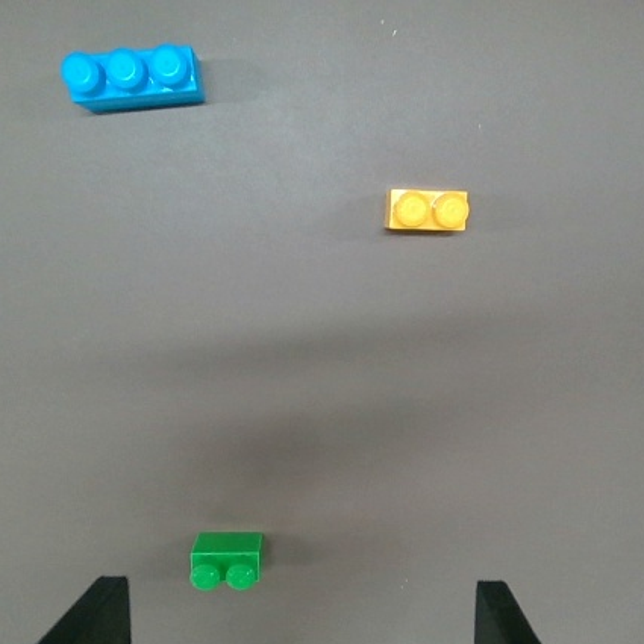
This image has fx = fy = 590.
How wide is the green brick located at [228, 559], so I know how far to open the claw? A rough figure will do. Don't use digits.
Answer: Sixty-six millimetres.
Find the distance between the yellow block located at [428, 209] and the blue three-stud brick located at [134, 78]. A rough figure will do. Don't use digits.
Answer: Two hundred thirty-five millimetres.
